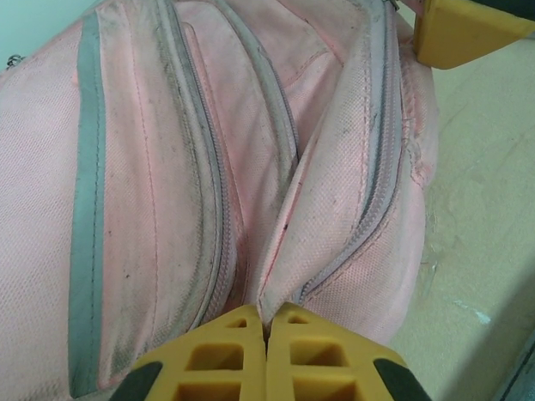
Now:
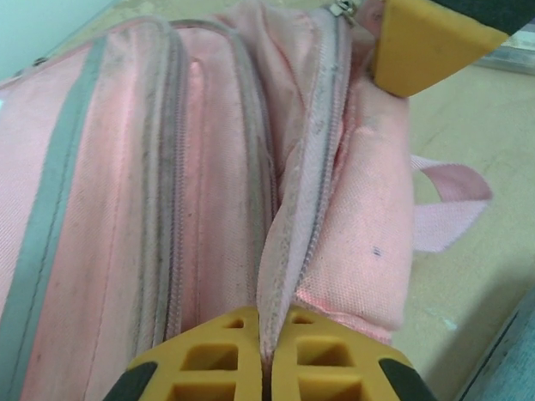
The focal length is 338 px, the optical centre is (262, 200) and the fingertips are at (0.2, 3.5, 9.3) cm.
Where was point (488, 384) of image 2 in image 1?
[533, 384]
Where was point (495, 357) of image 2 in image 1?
out of view
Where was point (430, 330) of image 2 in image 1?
[462, 323]
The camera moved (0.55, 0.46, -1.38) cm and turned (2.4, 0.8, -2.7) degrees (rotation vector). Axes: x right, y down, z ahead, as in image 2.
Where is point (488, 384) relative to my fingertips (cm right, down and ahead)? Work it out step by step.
In image 1: (533, 384)
Lens distortion: small
Corrected for the turn = (533, 384) rotated by (-2.4, -0.8, 2.7) degrees = (523, 413)
Shift in x = 523 − 488 = 35 px
Pixels from centre = 523 − 262 = 261 px
Depth = (focal length × move right − pixels from centre × move ahead) / shift = (338 × 0.55 − 261 × (-1.38)) / 35 = (185.9 − (-360.18)) / 35 = 546.08 / 35 = 15.6 cm
Right of the camera ≈ 10.6 cm
Down from the camera ≈ 8.6 cm
From the fingertips = (right, down, depth) − fingertips = (10.6, 8.6, 15.6) − (0.2, 3.5, 9.3) = (10.4, 5.1, 6.3) cm
Between the fingers? no
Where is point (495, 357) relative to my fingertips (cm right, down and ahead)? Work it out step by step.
In image 1: out of view, so can't triangulate
Estimated depth ≈ 16.8 cm
Right of the camera ≈ 11.8 cm
Down from the camera ≈ 7.9 cm
From the fingertips = (right, down, depth) − fingertips = (11.8, 7.9, 16.8) − (0.2, 3.5, 9.3) = (11.6, 4.4, 7.5) cm
Between the fingers? no
